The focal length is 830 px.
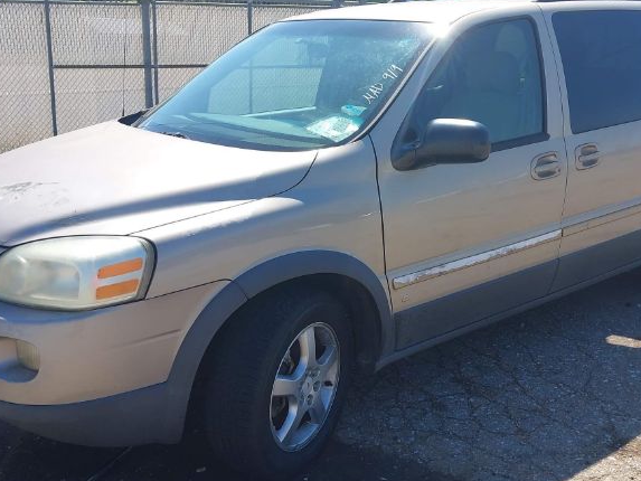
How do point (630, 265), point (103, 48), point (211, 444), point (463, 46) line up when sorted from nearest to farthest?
1. point (211, 444)
2. point (463, 46)
3. point (630, 265)
4. point (103, 48)

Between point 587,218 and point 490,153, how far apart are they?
96 cm

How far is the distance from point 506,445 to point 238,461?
127 centimetres

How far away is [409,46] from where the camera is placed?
155 inches

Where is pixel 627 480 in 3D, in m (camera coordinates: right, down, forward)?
(1.30, 1.02, 3.48)

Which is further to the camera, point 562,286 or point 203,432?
point 562,286

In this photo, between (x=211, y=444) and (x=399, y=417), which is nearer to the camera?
(x=211, y=444)

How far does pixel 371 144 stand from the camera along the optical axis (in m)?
3.60

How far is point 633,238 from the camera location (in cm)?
509

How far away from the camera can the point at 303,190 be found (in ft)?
11.1

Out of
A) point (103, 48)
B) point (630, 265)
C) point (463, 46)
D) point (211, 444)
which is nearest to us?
point (211, 444)

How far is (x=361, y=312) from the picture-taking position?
12.1 ft

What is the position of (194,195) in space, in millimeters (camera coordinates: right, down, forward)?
(-481, -172, 3207)

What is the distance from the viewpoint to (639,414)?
13.3 ft

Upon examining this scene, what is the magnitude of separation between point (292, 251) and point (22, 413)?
1135mm

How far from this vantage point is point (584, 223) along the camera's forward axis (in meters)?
4.64

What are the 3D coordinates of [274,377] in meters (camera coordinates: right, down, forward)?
(-0.18, 0.54, 3.27)

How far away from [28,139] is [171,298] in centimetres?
931

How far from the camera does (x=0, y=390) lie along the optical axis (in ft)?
9.63

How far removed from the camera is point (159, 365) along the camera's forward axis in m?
2.99

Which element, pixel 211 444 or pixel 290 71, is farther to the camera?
pixel 290 71

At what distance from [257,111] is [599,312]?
9.06ft

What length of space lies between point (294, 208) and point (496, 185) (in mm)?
1210
